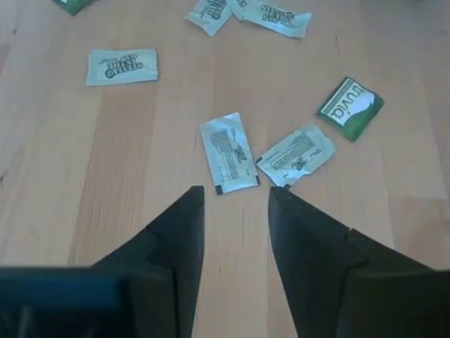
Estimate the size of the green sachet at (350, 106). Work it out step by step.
Real span ≈ 3.8 cm
Endpoints: (333, 93), (369, 121)
Apparent span = √((369 - 333)² + (121 - 93)²) = 46 px
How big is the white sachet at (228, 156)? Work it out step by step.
Real span ≈ 6.1 cm
Endpoints: (218, 119), (238, 189)
Apparent span = √((238 - 218)² + (189 - 119)²) = 73 px
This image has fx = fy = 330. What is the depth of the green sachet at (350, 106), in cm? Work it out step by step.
Distance from the camera = focal length · real span / apparent span = 330 · 3.8 / 46 = 27.3 cm
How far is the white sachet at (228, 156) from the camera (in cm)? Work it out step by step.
Distance from the camera = focal length · real span / apparent span = 330 · 6.1 / 73 = 27.6 cm
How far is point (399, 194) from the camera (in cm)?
25.4
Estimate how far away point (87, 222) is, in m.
0.242
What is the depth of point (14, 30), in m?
0.307
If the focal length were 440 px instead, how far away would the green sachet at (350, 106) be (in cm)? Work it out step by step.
Distance from the camera = focal length · real span / apparent span = 440 · 3.8 / 46 = 36.3 cm
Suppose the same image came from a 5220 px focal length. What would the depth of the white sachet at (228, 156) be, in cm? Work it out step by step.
Distance from the camera = focal length · real span / apparent span = 5220 · 6.1 / 73 = 436.2 cm
